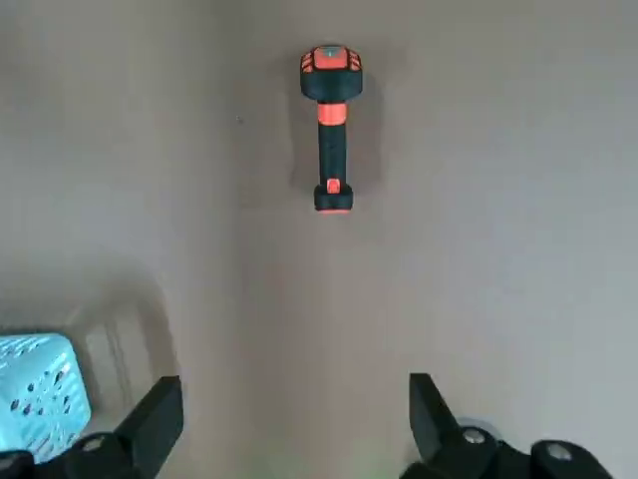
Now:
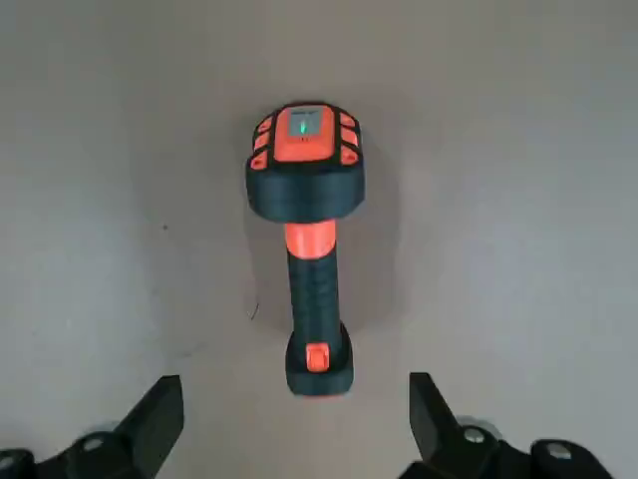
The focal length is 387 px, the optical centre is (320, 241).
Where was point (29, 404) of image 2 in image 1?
[145, 239]
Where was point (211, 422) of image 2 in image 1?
[261, 253]
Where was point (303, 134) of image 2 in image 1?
[330, 57]
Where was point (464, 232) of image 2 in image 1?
[420, 126]
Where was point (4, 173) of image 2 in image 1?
[147, 83]
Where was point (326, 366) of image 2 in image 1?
[338, 191]
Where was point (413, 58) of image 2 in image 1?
[391, 19]
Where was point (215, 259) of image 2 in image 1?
[270, 141]
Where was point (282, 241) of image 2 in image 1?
[311, 130]
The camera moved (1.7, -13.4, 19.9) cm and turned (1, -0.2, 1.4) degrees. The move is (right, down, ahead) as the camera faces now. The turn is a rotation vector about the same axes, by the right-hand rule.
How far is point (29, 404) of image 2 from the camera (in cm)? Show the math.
In image 1: (145, 239)
Lens distortion: small
With the camera's turn undone = (145, 239) rotated by (-1, 0.2, -1.4) degrees = (147, 250)
Disparity in y = 250 − 404 = -154 px
Pixels from centre = 250 − 241 = 9 px
Depth = (focal length × move down − pixels from centre × move ahead) / disparity = (387 × (-13.4) − 9 × 19.9) / (-154) = (-5185.8 − 179.1) / (-154) = -5364.9 / (-154) = 34.8 cm
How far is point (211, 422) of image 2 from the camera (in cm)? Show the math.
In image 1: (261, 253)
Lens distortion: small
With the camera's turn undone = (261, 253) rotated by (-1, 0.2, -1.4) degrees = (263, 261)
Disparity in y = 261 − 422 = -161 px
Pixels from centre = 261 − 241 = 20 px
Depth = (focal length × move down − pixels from centre × move ahead) / disparity = (387 × (-13.4) − 20 × 19.9) / (-161) = (-5185.8 − 398) / (-161) = -5583.8 / (-161) = 34.7 cm
